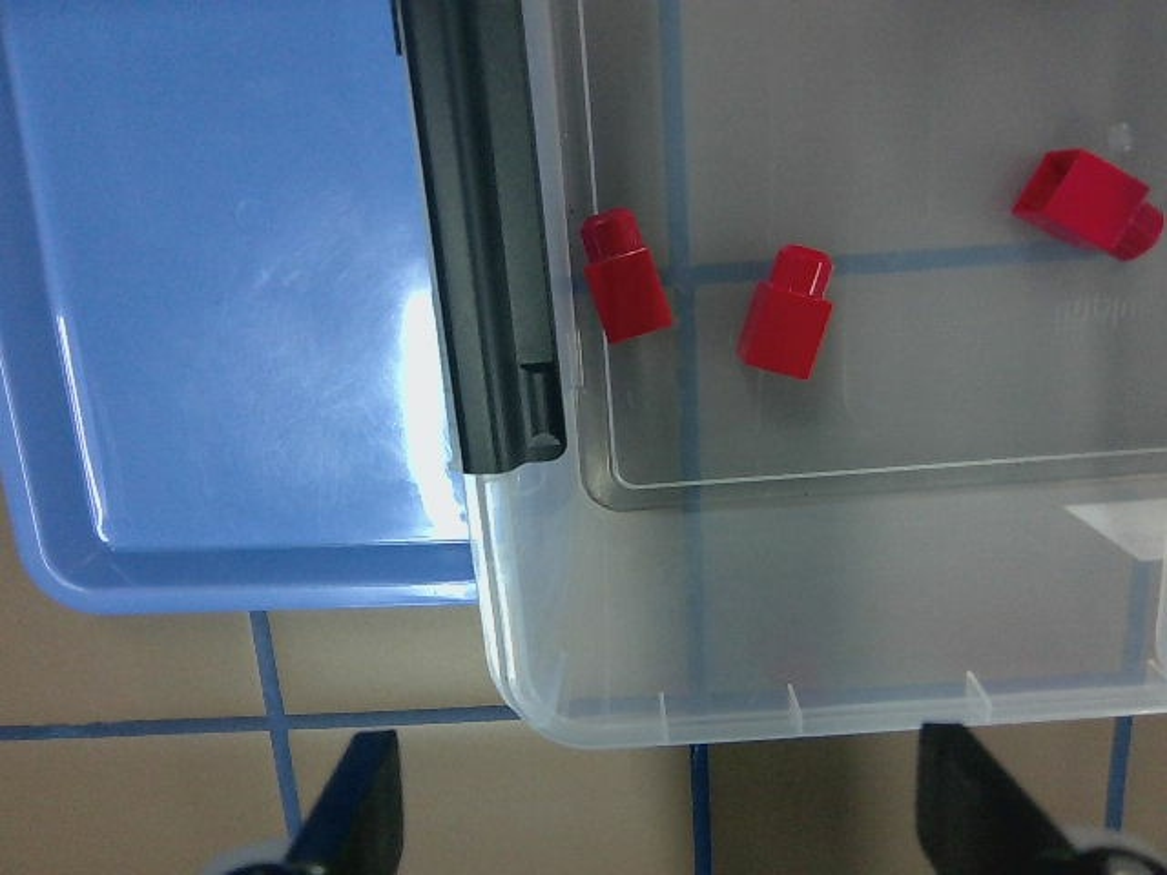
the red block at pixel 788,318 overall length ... 6 cm.
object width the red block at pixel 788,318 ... 3 cm.
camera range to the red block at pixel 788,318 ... 38 cm.
